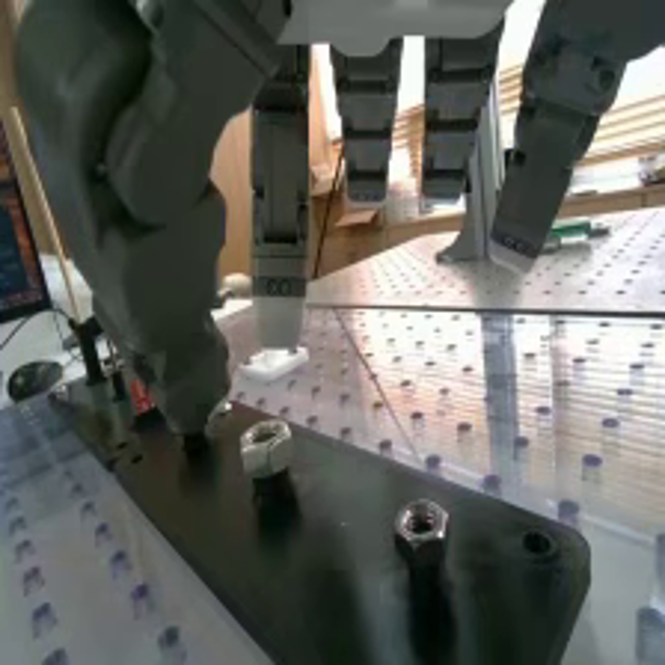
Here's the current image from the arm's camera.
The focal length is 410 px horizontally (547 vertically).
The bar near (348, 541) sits 0.12 metres from the camera.
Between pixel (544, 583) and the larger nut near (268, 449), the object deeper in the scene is the larger nut near (268, 449).
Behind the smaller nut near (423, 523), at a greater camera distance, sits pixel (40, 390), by 0.54 metres.
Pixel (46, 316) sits 1.06 metres from the camera.
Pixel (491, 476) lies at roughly 0.14 metres from the camera.
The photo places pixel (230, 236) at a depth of 2.85 metres.
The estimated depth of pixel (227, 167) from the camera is 2.84 metres.
